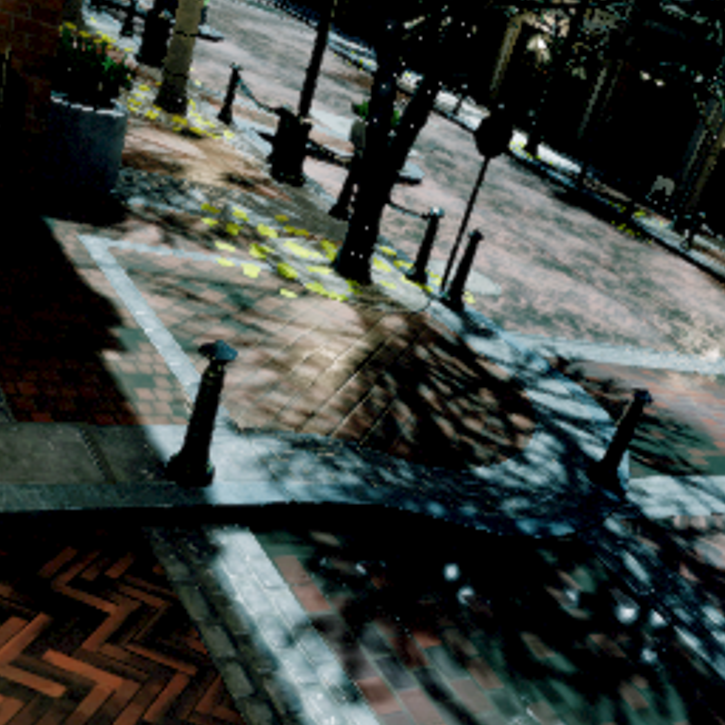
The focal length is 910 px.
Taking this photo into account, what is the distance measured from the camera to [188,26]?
14303 mm

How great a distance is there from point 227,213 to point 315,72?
2.88m

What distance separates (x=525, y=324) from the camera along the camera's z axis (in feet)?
37.0

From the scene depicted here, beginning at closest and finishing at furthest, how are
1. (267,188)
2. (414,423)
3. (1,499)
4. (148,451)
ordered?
(1,499)
(148,451)
(414,423)
(267,188)

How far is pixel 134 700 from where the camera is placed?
13.1 ft

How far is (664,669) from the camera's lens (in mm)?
5253

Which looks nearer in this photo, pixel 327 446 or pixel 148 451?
pixel 148 451

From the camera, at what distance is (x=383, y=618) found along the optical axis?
16.3ft

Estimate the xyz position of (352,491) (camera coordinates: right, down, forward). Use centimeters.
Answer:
(-4, 86, 591)

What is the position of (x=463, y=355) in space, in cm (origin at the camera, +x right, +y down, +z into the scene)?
(107, -4, 932)

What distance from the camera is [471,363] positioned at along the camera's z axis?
9227 mm

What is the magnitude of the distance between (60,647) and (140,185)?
732 centimetres

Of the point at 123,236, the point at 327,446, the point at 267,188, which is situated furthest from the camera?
the point at 267,188

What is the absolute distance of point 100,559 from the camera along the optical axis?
4833mm

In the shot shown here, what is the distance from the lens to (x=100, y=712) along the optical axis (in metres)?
3.88

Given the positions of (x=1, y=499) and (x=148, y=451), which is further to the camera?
(x=148, y=451)

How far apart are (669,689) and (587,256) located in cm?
1231

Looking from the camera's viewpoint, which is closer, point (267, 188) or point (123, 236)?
point (123, 236)

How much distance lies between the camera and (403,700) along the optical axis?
14.4ft

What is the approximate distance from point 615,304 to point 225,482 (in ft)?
31.9

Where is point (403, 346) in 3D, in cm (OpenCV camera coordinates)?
(44, -11, 882)

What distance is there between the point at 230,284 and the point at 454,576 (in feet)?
13.8

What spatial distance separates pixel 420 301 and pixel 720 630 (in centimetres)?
528
